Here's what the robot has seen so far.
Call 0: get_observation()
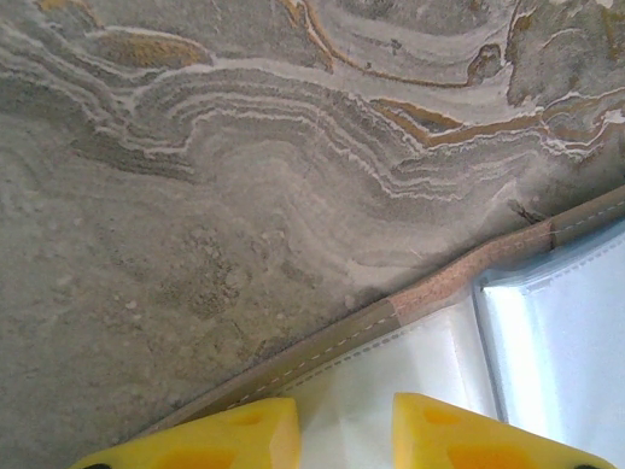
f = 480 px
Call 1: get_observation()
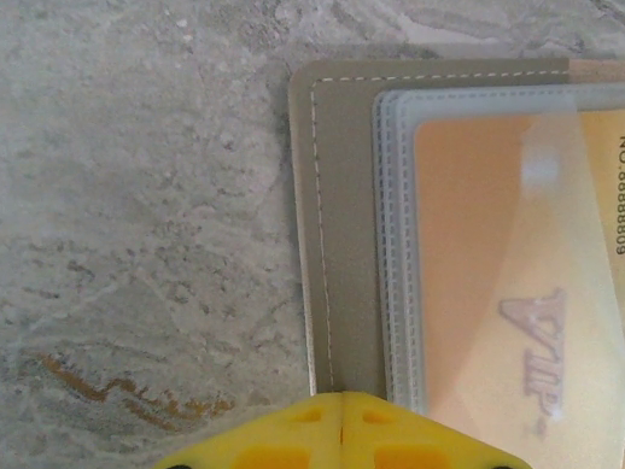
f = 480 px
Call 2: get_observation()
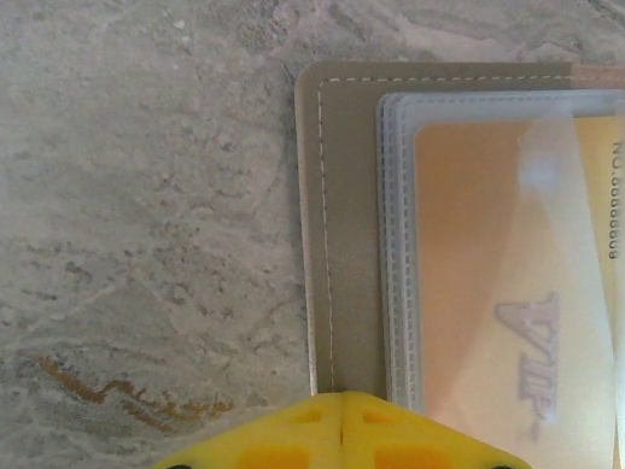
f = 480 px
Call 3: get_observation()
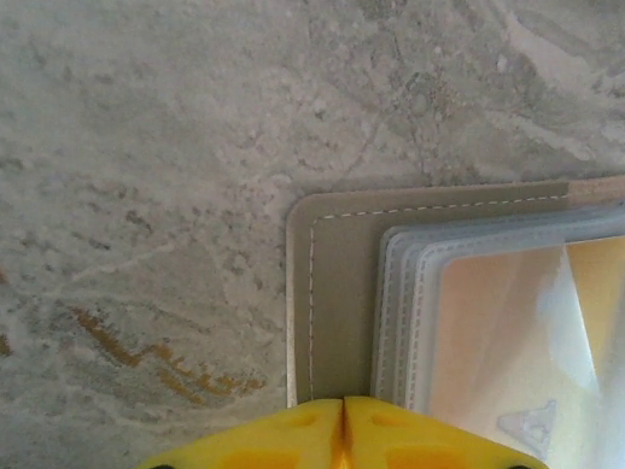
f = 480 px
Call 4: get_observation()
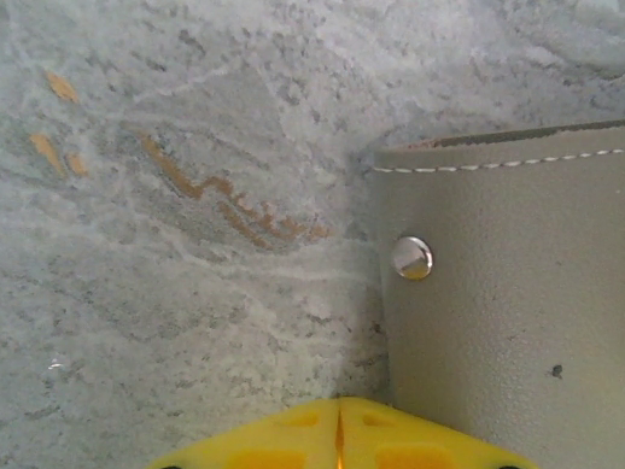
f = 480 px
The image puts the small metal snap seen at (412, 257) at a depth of 6.8 centimetres.
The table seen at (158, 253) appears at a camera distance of 7.7 centimetres.
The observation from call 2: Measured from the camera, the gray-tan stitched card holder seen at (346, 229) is 8.8 centimetres away.
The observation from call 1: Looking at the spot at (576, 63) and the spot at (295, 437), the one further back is the spot at (576, 63).
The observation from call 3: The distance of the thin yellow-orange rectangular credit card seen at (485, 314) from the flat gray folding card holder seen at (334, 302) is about 3.0 centimetres.
